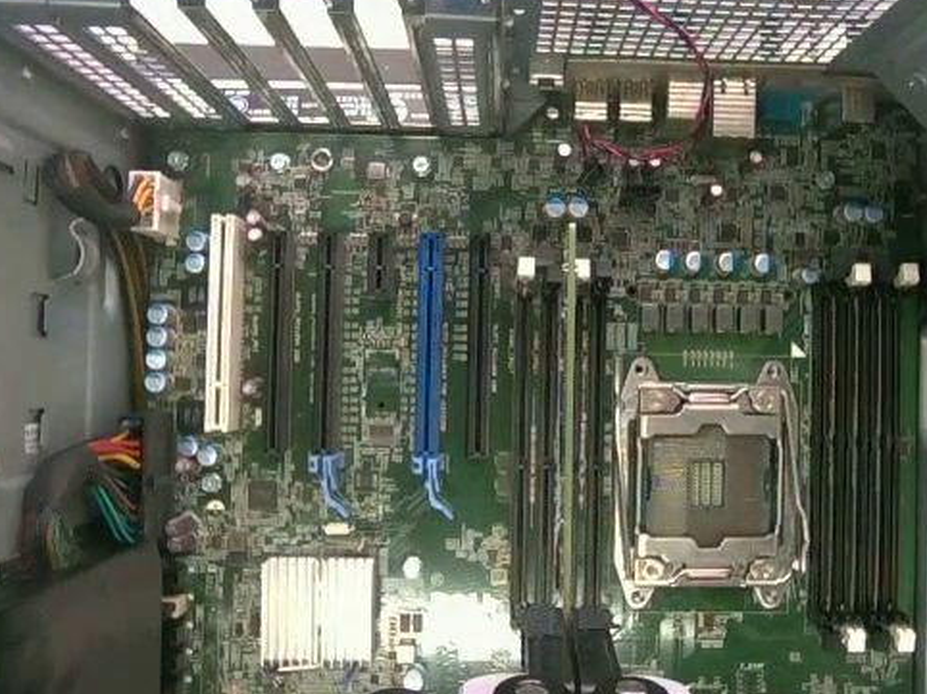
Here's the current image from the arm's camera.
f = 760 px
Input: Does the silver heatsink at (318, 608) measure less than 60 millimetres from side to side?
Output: Yes
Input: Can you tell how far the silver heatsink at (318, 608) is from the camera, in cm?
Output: 30.0 centimetres
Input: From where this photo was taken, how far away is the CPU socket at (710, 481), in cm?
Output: 31.2 centimetres
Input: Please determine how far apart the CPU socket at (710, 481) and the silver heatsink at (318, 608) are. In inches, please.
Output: 6.6 inches
